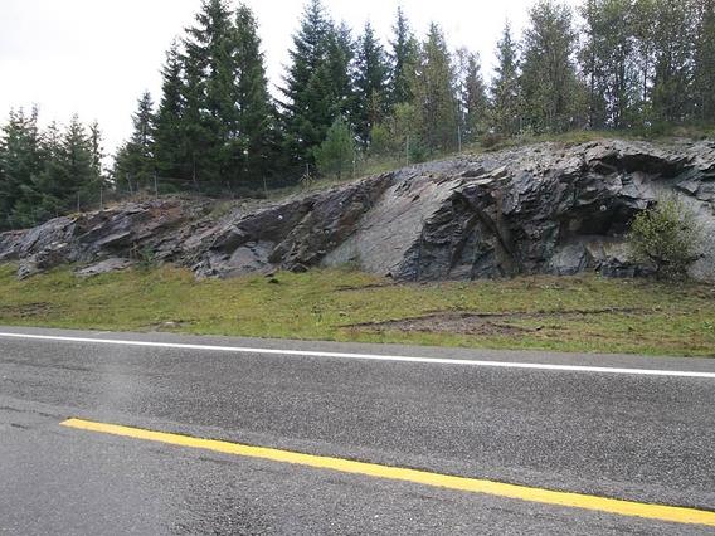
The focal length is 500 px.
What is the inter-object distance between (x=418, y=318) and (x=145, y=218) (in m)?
18.7

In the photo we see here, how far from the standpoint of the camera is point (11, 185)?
1497 inches

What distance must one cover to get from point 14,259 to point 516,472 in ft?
106

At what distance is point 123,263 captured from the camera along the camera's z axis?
2356cm

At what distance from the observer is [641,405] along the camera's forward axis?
4.27 m

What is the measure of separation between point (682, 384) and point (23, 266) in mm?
28882

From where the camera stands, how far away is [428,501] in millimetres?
2865

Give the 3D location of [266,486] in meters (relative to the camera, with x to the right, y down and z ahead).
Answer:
(-0.58, 1.39, 3.18)

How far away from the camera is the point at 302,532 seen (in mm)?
2658

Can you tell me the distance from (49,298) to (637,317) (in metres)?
20.1

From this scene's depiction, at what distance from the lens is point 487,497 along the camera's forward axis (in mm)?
2858

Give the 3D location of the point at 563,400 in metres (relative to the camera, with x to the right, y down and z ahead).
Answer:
(1.90, 1.22, 4.50)

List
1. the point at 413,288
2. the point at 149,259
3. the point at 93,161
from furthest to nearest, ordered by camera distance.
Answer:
1. the point at 93,161
2. the point at 149,259
3. the point at 413,288

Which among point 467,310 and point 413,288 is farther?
point 413,288

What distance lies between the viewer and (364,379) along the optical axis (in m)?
5.58

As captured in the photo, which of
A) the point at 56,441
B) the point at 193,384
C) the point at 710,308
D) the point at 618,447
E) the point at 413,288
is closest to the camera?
the point at 618,447

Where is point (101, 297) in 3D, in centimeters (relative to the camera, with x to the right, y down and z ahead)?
(-950, 110, 1887)

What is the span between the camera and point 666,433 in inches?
144

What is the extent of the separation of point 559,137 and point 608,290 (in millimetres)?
8114

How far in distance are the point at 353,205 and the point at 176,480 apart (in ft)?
53.2

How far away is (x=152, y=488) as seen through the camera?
10.7 feet

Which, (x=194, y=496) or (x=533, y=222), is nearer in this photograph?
(x=194, y=496)

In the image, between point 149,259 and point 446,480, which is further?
point 149,259
